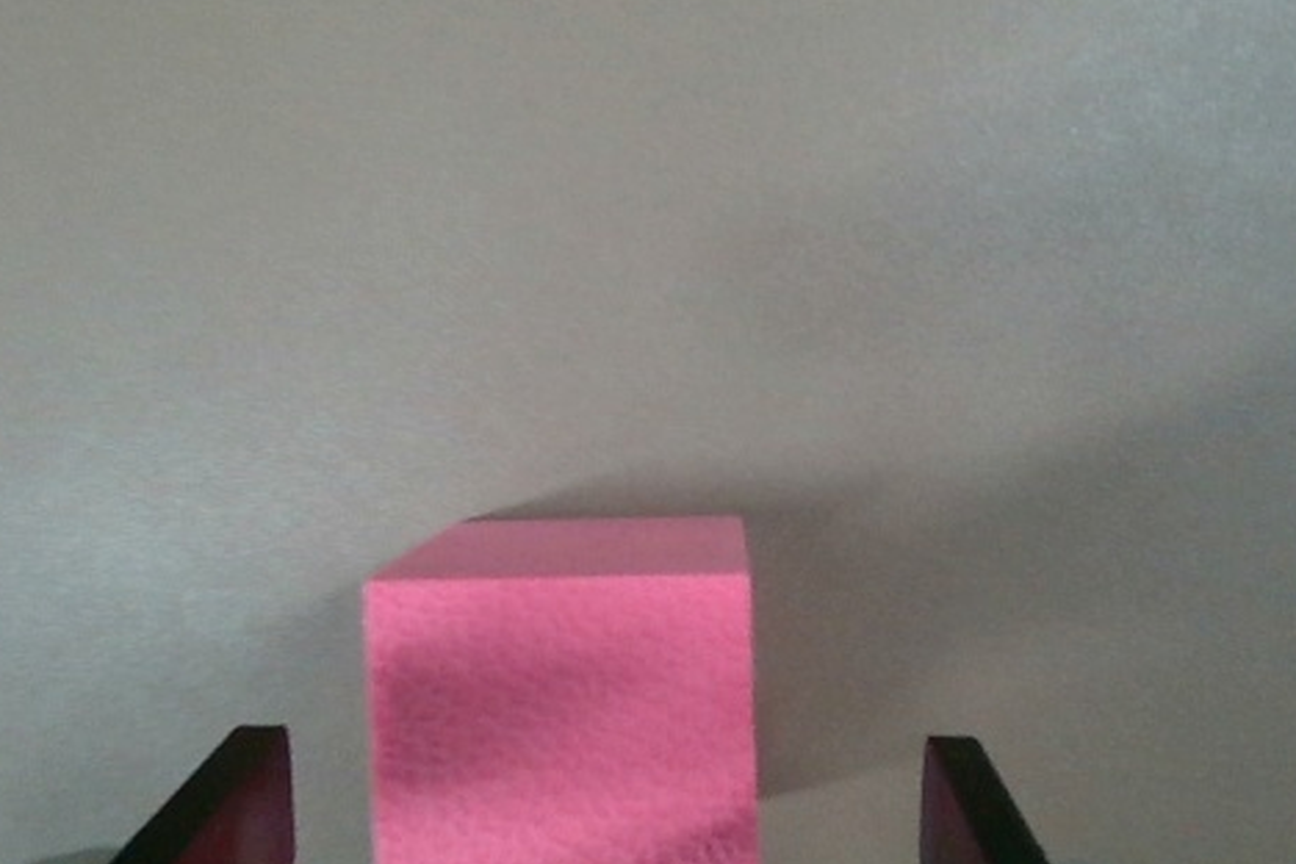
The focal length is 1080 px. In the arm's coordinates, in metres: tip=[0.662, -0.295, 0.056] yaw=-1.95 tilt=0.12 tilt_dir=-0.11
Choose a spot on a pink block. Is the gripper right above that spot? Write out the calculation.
Pink block: pixel (566, 735)
Spot straight below the gripper: (608, 788)
Error right in the picture ≈ -0.006 m
Error up in the picture ≈ 0.008 m
Picture right, in the arm's axes = (cos(yaw), sin(yaw)) = (cos(-1.95), sin(-1.95)) = (-0.370, -0.929)
Picture up, in the arm's axes = (-sin(yaw), cos(yaw)) = (0.929, -0.370)
Move = error right * picture right + error up * picture up = -0.006 * (-0.370, -0.929) + 0.008 * (0.929, -0.370) = (0.010, 0.003) m
Goal = tip + move = (0.662, -0.295) + (0.010, 0.003) = (0.672, -0.292) m
Length of the move = sqrt(0.010^2 + 0.003^2) = 0.010 m
Lined up (within 0.02 m)? 0.010 < 0.02, so yes
